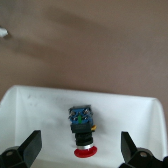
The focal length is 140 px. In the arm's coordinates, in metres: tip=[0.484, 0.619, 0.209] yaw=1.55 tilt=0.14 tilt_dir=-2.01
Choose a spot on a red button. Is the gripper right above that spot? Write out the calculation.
Red button: pixel (82, 135)
Spot straight below the gripper: (91, 114)
Gap right in the picture ≈ -0.015 m
Gap up in the picture ≈ -0.035 m
Picture right, in the arm's axes = (cos(yaw), sin(yaw)) = (cos(1.55), sin(1.55)) = (0.021, 1.000)
Picture up, in the arm's axes = (-sin(yaw), cos(yaw)) = (-1.000, 0.021)
Move = gap right × picture right + gap up × picture up = -0.015 × (0.021, 1.000) + (-0.035) × (-1.000, 0.021) = (0.035, -0.016) m
Goal = tip + move = (0.484, 0.619) + (0.035, -0.016) = (0.519, 0.603) m
Length of the move = √(0.035² + (-0.016)²) = 0.038 m
Lined up (within 0.02 m)? 0.038 ≥ 0.02, so no
